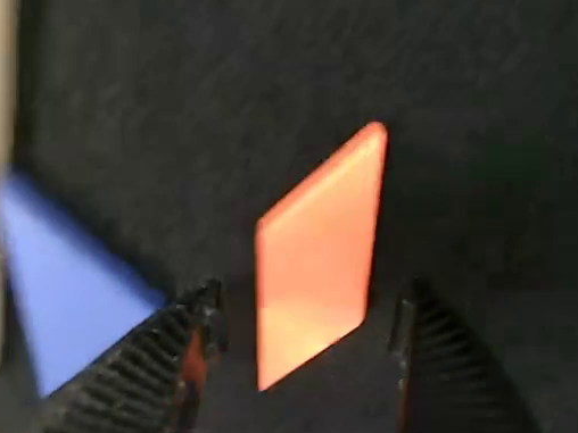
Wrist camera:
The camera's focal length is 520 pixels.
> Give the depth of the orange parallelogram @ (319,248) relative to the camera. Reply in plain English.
12.0 cm, roughly.
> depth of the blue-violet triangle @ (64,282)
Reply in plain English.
It's about 12.2 cm away.
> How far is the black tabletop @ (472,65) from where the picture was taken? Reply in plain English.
Estimated at 10.6 cm.
